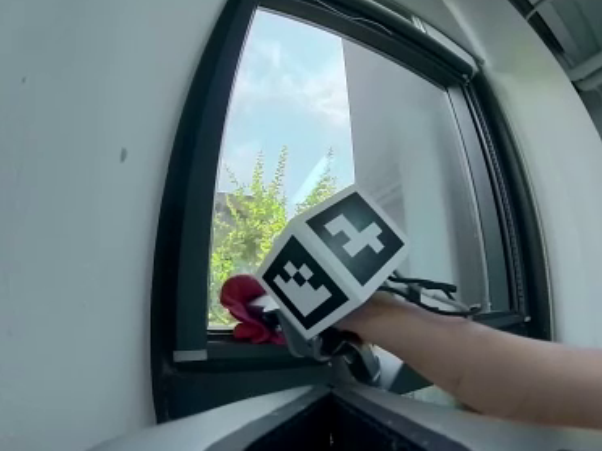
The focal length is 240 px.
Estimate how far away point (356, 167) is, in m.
0.488
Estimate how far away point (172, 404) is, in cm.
20.0
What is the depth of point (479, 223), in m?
0.604
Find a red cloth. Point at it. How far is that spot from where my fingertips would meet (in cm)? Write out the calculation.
Where the fingertips would meet: at (343, 374), depth: about 11.0 cm
Red cloth: at (241, 290), depth: about 26.7 cm
Forward = object depth - fingertip depth = 26.7 - 11.0 = 15.7 cm
Right of the fingertips: about -10.4 cm
Down from the fingertips: about -2.2 cm
Straight-line distance = sqrt(forward^2 + right^2 + down^2) = sqrt(15.7^2 + (-10.4)^2 + (-2.2)^2) = 19.0 cm
